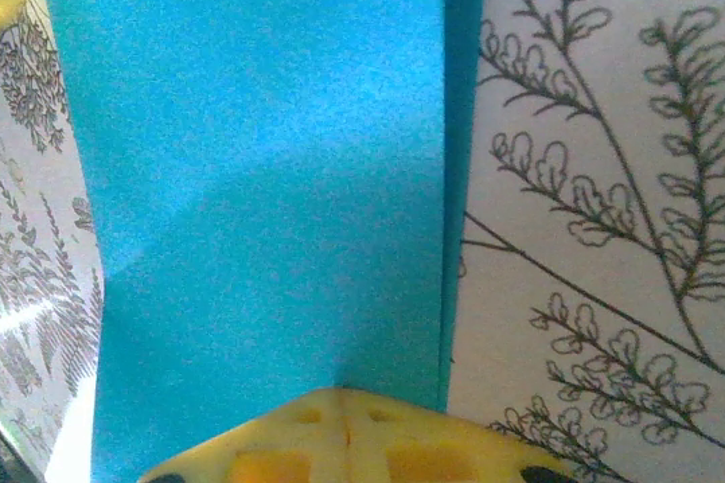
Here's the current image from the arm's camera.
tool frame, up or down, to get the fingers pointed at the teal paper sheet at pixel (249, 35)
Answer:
Up.
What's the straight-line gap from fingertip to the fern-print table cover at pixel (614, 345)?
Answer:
About 0.051 m.
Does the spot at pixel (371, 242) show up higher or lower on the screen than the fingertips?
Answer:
Higher.
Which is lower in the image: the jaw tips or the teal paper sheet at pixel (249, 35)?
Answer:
The jaw tips.
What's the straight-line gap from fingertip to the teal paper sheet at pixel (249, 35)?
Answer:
About 0.065 m.
